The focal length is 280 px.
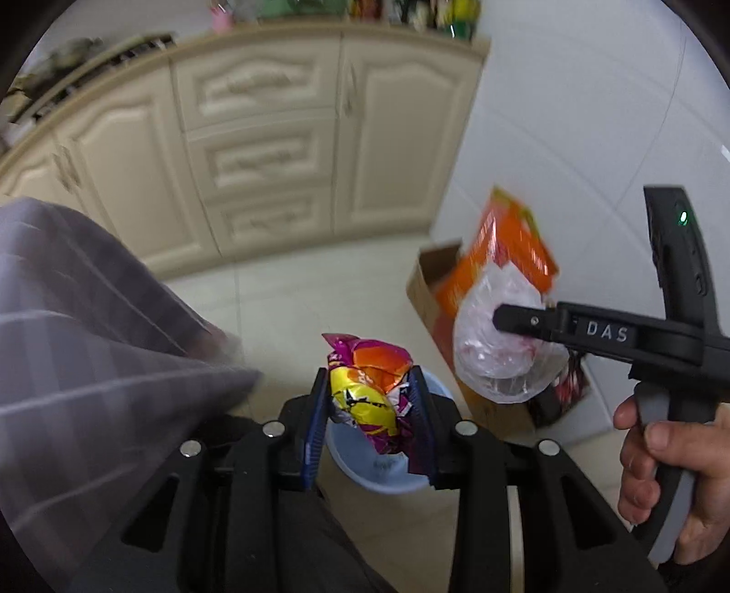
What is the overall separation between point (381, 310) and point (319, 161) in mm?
503

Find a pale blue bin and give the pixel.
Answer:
(388, 469)

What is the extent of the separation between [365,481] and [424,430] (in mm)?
396

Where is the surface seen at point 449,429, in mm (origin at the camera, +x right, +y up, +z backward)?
(25, -38, -77)

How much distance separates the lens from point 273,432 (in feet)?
0.24

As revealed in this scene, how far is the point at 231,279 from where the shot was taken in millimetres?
912

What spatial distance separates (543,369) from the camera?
173mm

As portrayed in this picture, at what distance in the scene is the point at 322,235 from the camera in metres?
0.97

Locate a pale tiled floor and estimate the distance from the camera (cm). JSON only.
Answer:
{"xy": [283, 309], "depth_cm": 87.2}

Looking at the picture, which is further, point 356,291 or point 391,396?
point 356,291

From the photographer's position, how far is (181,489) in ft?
0.15

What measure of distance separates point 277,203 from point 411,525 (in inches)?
38.76

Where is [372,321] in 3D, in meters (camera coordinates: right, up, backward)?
(0.015, -0.052, -0.887)

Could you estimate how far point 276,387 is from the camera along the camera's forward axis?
728 millimetres

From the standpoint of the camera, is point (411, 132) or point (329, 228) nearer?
point (411, 132)

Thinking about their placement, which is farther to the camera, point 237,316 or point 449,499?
point 237,316

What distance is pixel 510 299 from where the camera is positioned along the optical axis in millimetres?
168

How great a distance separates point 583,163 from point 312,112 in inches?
25.78

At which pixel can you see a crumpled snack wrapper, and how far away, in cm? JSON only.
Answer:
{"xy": [369, 387], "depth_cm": 11.0}

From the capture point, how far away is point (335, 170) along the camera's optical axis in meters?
0.76
